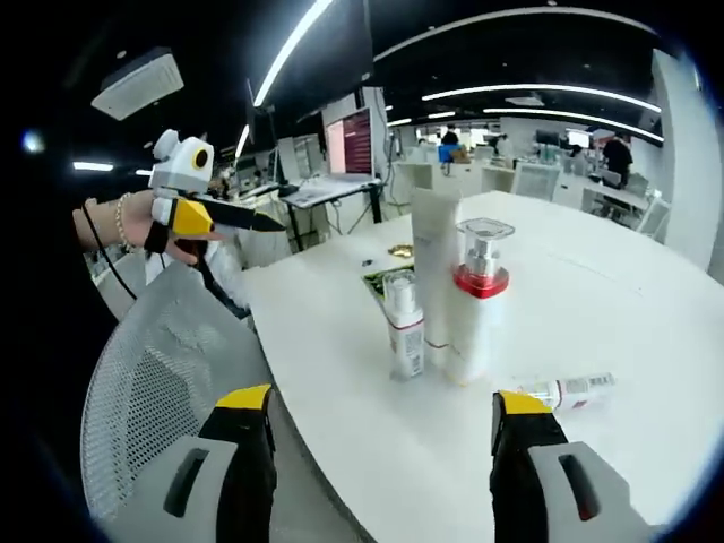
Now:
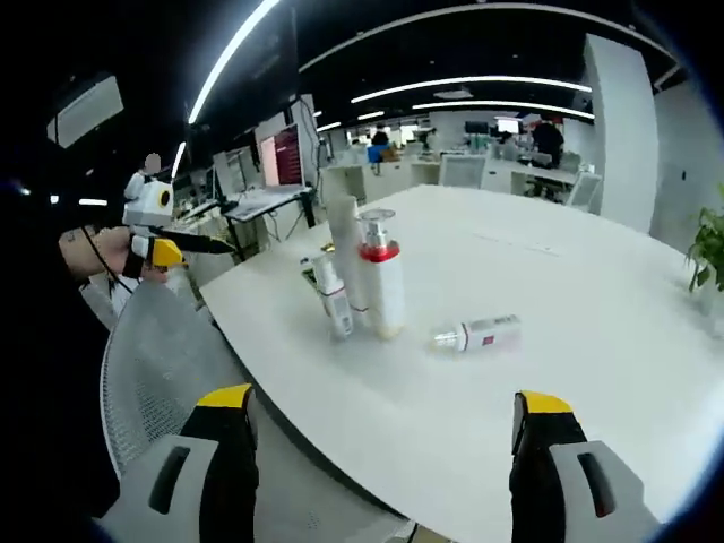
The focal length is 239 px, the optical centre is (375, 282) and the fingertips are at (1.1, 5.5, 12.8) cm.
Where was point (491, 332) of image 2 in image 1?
[586, 395]
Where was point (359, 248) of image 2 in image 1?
[453, 269]
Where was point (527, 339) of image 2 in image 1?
[620, 405]
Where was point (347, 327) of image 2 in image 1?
[416, 367]
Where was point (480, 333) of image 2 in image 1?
[574, 395]
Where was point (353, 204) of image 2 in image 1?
[454, 206]
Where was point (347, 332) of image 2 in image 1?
[415, 372]
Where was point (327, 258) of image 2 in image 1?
[406, 279]
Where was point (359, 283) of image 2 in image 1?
[442, 313]
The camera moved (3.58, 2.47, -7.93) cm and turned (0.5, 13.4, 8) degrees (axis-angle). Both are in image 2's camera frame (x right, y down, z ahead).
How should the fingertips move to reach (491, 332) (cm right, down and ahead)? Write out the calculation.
In image 1: (586, 395)
Lens distortion: too large to triangulate
Depth by eye ≈ 26.9 cm
Right of the camera ≈ 14.4 cm
Down from the camera ≈ 6.2 cm
From the fingertips = (right, down, depth) − fingertips = (14.4, 6.2, 26.9) − (1.1, 5.5, 12.8) = (13.3, 0.7, 14.1) cm
Would closing now pinch that exact spot? no
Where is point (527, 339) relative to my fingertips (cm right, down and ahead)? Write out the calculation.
In image 1: (620, 405)
Lens distortion: too large to triangulate
Depth by eye ≈ 27.9 cm
Right of the camera ≈ 21.2 cm
Down from the camera ≈ 8.1 cm
From the fingertips = (right, down, depth) − fingertips = (21.2, 8.1, 27.9) − (1.1, 5.5, 12.8) = (20.1, 2.6, 15.1) cm
Would closing now pinch that exact spot? no
